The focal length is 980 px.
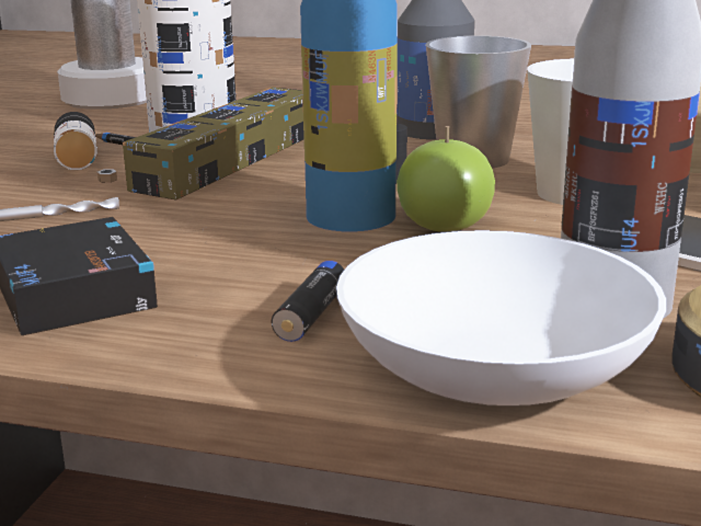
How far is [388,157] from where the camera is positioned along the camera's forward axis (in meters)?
0.62

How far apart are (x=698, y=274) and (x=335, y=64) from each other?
243 mm

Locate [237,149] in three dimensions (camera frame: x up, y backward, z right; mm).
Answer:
(87, -750, -87)

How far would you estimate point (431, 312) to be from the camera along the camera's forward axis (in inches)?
19.48

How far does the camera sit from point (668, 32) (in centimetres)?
44.9

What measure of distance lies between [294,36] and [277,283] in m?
0.83

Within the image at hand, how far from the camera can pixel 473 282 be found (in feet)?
1.67

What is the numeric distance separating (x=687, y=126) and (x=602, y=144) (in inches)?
1.58

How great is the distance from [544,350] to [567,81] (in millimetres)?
231

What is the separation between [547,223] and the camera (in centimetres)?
64.1

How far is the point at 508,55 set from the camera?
2.335 ft

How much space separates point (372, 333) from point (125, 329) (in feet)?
0.52

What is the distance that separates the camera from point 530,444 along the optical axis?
40.3cm

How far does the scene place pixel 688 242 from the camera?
22.97 inches

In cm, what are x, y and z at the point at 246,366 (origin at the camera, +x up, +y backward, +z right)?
(-4.9, -46.4, -4.9)

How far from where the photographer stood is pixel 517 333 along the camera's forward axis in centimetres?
48.4

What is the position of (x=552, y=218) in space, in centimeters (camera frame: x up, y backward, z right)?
(2.9, -64.9, 13.3)

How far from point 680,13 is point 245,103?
0.42 m
